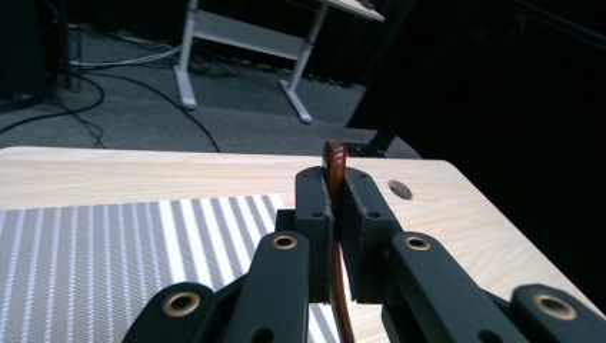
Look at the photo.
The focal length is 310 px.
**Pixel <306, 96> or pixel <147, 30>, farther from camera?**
pixel <306, 96>

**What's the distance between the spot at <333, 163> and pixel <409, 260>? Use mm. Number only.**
44

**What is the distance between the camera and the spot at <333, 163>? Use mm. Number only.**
100

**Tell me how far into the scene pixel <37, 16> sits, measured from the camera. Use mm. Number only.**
1083

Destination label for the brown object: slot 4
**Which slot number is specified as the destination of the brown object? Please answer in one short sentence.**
The brown object should go to slot 4.

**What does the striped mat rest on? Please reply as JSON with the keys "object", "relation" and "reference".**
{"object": "striped mat", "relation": "on", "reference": "light wooden tabletop"}

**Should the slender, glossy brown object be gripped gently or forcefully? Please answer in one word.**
Gently

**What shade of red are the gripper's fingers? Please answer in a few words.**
They are black, not red.

